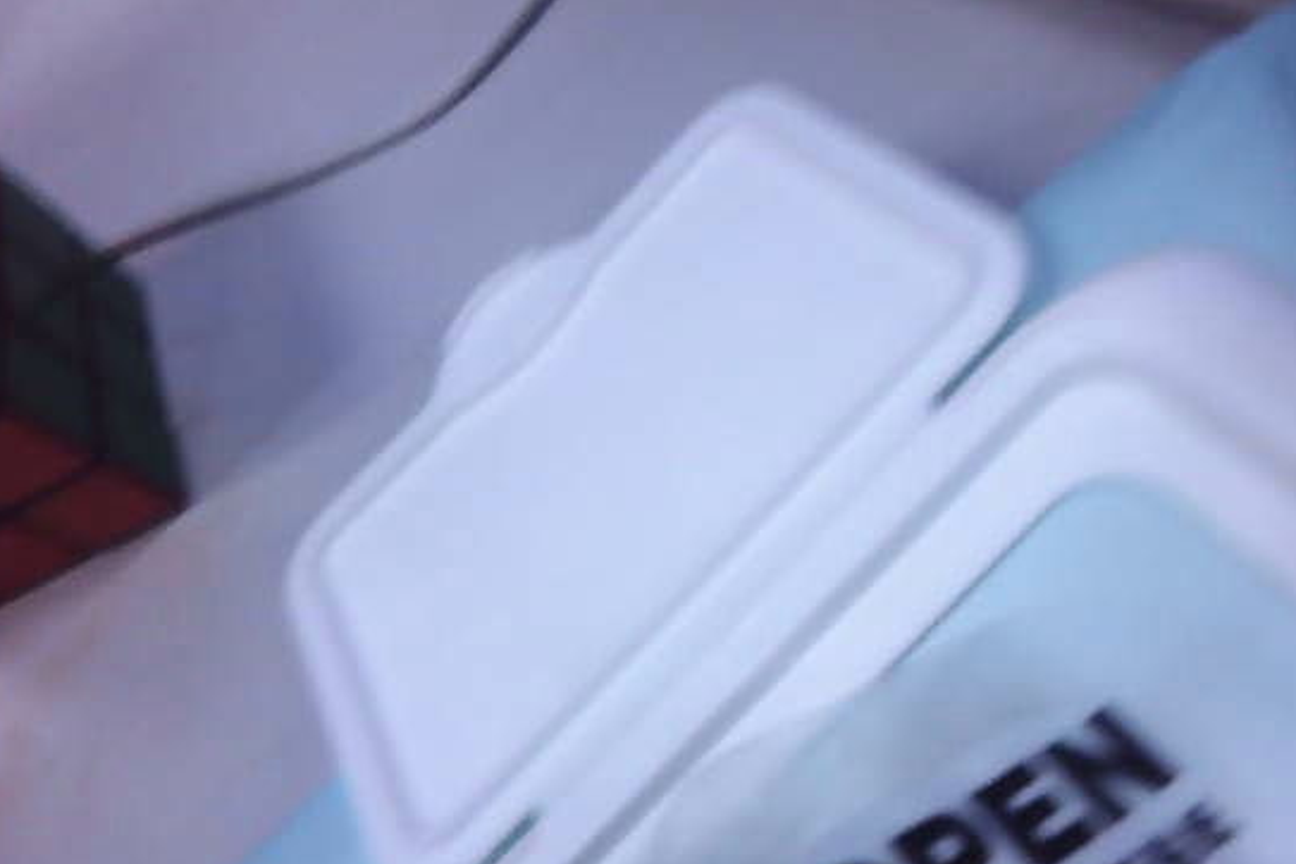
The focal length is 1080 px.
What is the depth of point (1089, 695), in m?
0.097
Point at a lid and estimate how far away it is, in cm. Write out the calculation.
Pixel: (674, 390)
Opposite edges: (372, 847), (866, 142)
Apparent span = sqrt((866 - 372)^2 + (847 - 142)^2) = 861 px
Actual span: about 10.2 cm
Depth = focal length * actual span / apparent span = 1080 * 10.2 / 861 = 12.8 cm
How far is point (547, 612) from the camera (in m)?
0.129
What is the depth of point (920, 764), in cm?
9.9
